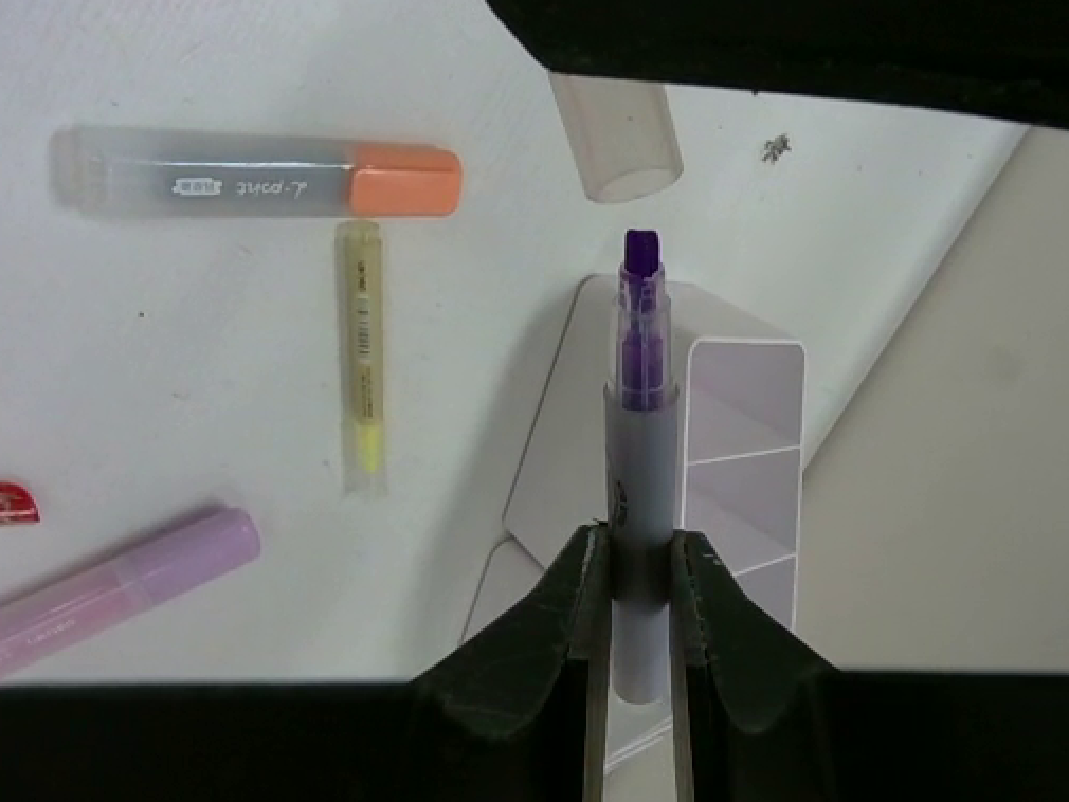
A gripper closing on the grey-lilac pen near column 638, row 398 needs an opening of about ten millimetres.
